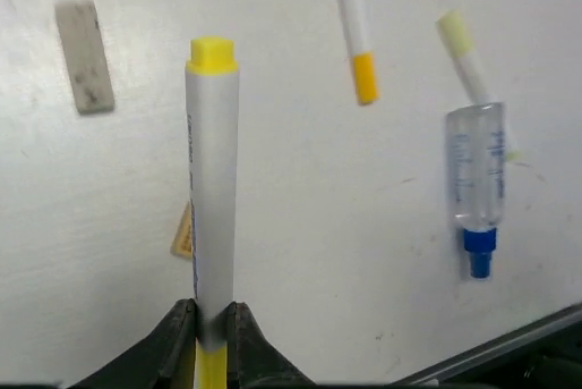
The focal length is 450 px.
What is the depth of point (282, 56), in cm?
28.1
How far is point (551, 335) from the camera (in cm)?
39.6
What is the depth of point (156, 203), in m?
0.27
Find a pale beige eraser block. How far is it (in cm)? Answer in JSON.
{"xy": [77, 22], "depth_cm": 23.2}
